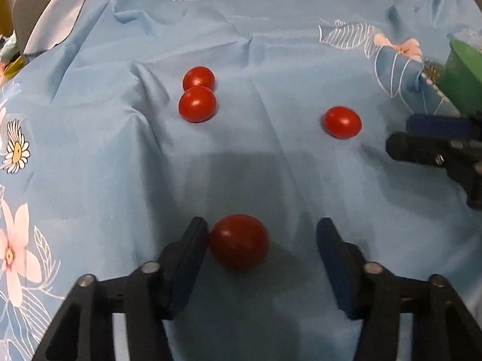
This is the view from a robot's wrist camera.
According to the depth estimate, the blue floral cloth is 8.3 inches from the camera.
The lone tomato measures 1.2 inches across.
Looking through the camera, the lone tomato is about 6.6 inches away.
